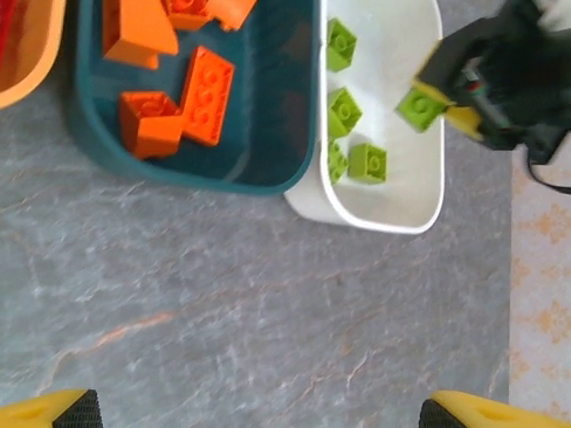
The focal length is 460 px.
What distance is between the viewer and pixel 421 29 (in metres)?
0.46

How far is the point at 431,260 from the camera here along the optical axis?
0.54 metres

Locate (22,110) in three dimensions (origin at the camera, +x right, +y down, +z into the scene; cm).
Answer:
(-15.4, -6.1, 26.3)

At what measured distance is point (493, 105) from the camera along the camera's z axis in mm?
310

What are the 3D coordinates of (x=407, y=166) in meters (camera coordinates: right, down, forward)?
(0.118, -0.045, 0.459)

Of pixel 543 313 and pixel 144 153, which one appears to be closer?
pixel 144 153

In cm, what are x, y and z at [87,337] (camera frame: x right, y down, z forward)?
(-12.3, 7.7, 27.4)

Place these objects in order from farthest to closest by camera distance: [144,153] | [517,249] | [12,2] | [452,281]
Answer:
[517,249] > [452,281] > [144,153] > [12,2]

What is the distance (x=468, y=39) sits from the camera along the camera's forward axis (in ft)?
1.06

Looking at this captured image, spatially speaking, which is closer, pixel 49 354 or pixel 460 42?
pixel 49 354

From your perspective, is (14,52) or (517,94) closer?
(14,52)

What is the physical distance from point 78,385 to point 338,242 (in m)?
0.25

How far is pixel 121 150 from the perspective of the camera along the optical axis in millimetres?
234

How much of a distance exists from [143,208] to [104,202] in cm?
2.7

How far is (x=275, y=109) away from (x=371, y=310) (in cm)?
22.3

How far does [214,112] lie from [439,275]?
340 mm

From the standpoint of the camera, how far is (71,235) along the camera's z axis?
10.80 inches

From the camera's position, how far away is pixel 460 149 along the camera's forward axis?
600 millimetres

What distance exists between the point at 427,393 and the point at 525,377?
0.25m

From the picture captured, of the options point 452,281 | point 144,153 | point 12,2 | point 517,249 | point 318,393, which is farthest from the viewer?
point 517,249

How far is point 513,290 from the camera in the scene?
0.72 meters

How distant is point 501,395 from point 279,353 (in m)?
0.41

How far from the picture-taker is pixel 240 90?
1.206ft
